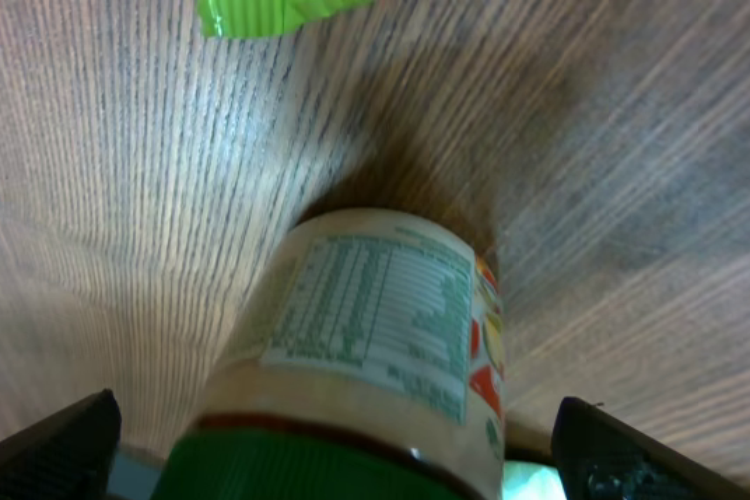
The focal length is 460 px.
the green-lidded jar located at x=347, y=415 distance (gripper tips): 1.0 inches.
